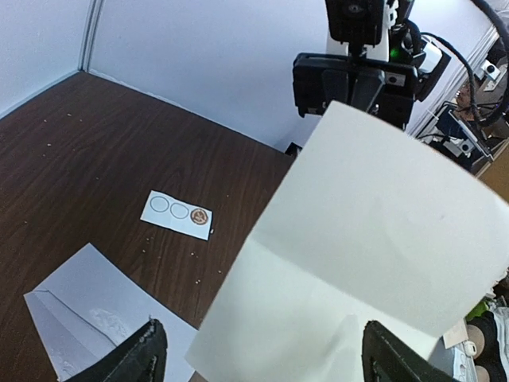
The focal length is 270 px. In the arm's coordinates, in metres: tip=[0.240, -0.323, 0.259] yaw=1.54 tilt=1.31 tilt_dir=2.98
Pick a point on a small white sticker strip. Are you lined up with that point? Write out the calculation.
Small white sticker strip: pixel (165, 211)
Where the gripper would land if lowered vertically: (249, 348)
Error right in the image ≈ -0.070 m
Error up in the image ≈ 0.271 m
Image right, in the arm's axes = (cos(yaw), sin(yaw)) = (cos(1.54), sin(1.54)) = (0.031, 1.000)
Image up, in the arm's axes = (-sin(yaw), cos(yaw)) = (-1.000, 0.031)
Move = error right × image right + error up × image up = -0.070 × (0.031, 1.000) + 0.271 × (-1.000, 0.031) = (-0.273, -0.062) m
New position = tip + move = (0.240, -0.323) + (-0.273, -0.062) = (-0.033, -0.385) m
Length of the move = √((-0.273)² + (-0.062)²) = 0.280 m
Lined up (within 0.02 m)? 0.280 ≥ 0.02, so no
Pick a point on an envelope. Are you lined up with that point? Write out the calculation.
Envelope: pixel (87, 308)
Where the gripper would land if lowered vertically: (249, 348)
Error right in the image ≈ -0.126 m
Error up in the image ≈ 0.074 m
Image right, in the arm's axes = (cos(yaw), sin(yaw)) = (cos(1.54), sin(1.54)) = (0.031, 1.000)
Image up, in the arm's axes = (-sin(yaw), cos(yaw)) = (-1.000, 0.031)
Move = error right × image right + error up × image up = -0.126 × (0.031, 1.000) + 0.074 × (-1.000, 0.031) = (-0.078, -0.124) m
New position = tip + move = (0.240, -0.323) + (-0.078, -0.124) = (0.162, -0.447) m
Length of the move = √((-0.078)² + (-0.124)²) = 0.146 m
Lined up (within 0.02 m)? 0.146 ≥ 0.02, so no
